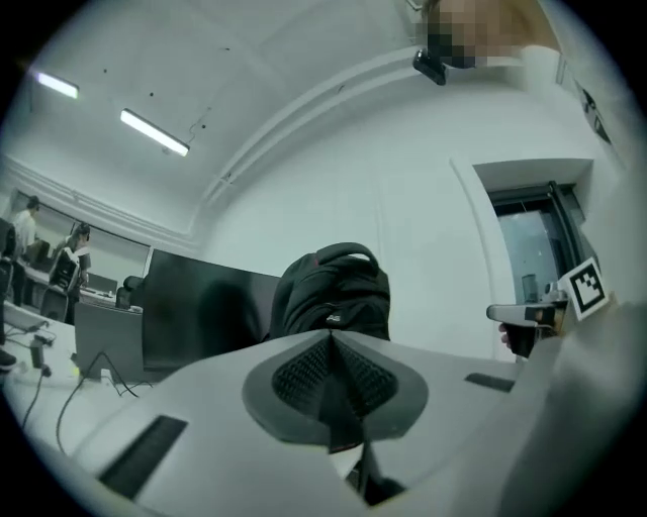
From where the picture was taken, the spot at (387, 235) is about 0.771 meters away.
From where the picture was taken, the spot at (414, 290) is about 0.631 meters away.
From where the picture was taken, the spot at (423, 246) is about 0.656 meters away.
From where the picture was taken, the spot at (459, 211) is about 0.585 meters away.
